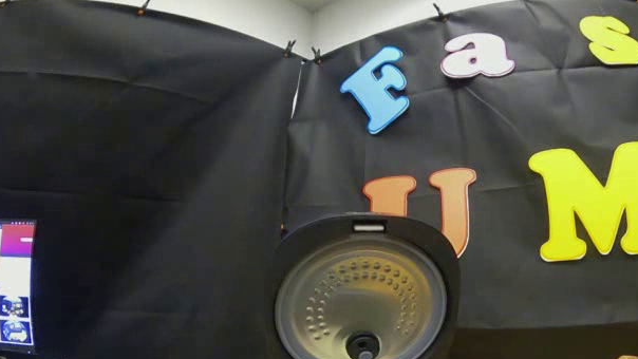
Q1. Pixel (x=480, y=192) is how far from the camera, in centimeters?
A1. 73.5 centimeters

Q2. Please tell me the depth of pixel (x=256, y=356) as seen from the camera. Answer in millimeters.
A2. 810 millimeters

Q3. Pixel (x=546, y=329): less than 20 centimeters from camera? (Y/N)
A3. N

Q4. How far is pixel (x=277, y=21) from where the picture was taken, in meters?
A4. 1.816 meters

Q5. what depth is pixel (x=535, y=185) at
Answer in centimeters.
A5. 64.4 centimeters

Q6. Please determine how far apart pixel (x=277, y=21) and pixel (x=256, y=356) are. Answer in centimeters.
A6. 192.7 centimeters

